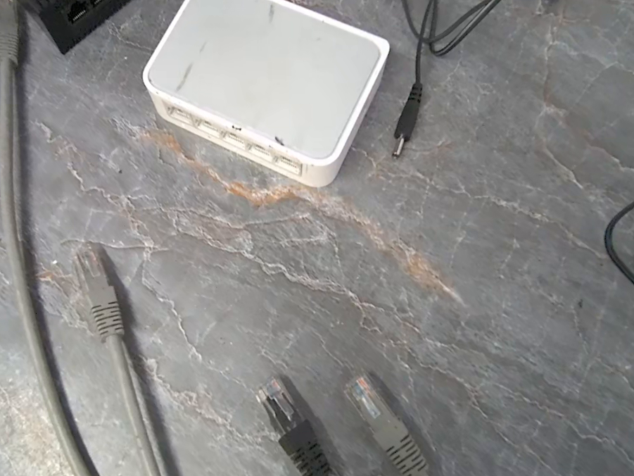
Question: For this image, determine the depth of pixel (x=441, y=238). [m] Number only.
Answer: 0.234

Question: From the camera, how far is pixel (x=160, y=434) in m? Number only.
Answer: 0.198

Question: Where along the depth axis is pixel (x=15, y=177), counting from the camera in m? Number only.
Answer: 0.233

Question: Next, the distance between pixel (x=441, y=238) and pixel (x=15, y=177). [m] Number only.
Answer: 0.217

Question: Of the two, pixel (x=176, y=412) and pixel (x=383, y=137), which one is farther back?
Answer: pixel (x=383, y=137)

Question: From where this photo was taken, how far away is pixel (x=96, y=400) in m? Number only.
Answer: 0.201

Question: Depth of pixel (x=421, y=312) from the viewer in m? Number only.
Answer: 0.222

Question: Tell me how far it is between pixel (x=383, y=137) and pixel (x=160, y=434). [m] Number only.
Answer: 0.171

